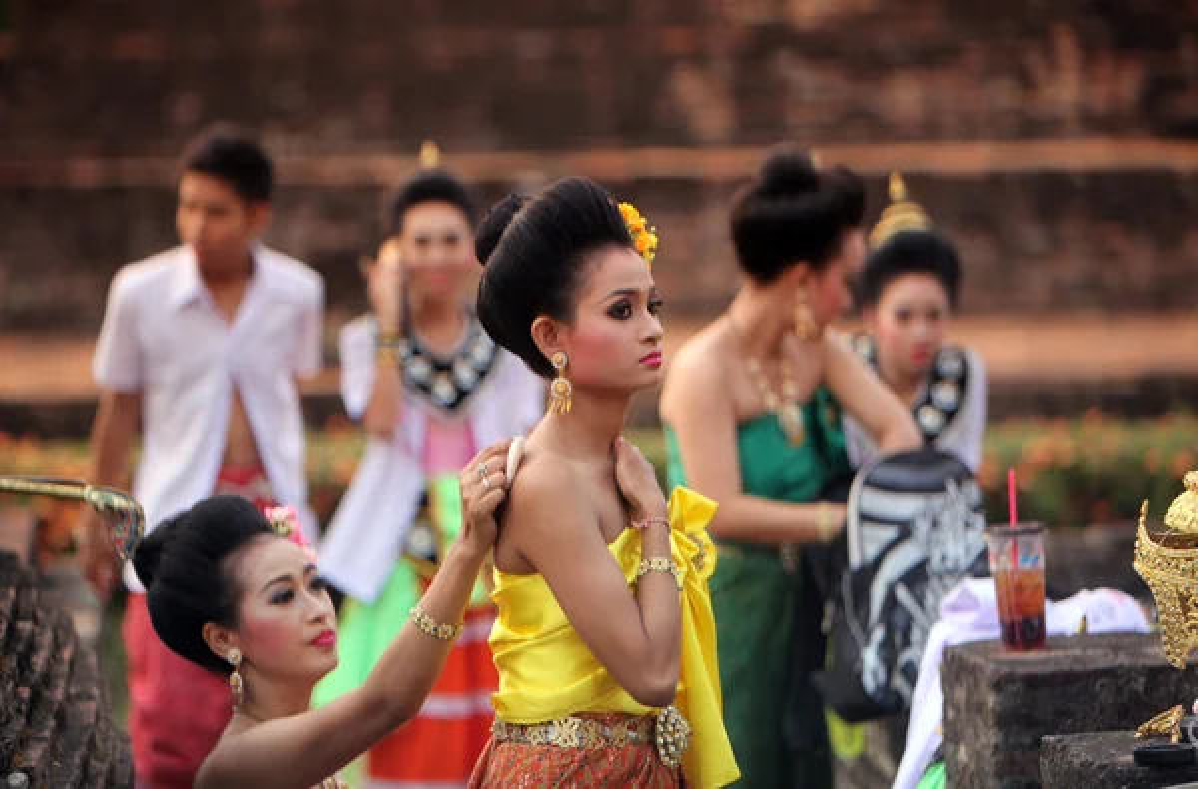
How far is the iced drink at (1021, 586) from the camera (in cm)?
823.4
